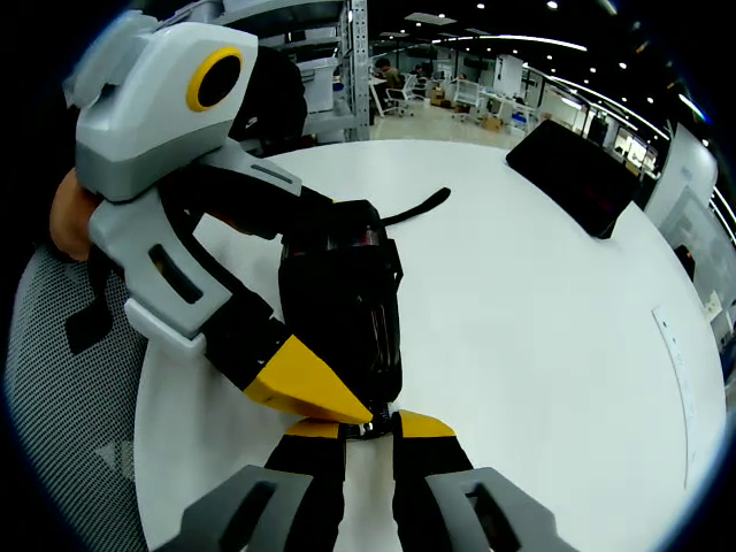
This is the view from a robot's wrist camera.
What's the camera depth reading for pixel (328,92)? I need it in m. Just the number.
Answer:
0.886
Is pixel (304,428) nearer to the camera than pixel (539,343), or the other way round?
Answer:
pixel (304,428)
Camera distance of pixel (482,323)? I need it in m. Just the number.
Answer:
0.160
Tell me the distance from the viewpoint to pixel (437,110). I need it in m. Just the number.
Answer:
3.243
what is distance of pixel (474,411) to the camera
I need it in m. Just the number.
Answer:
0.125
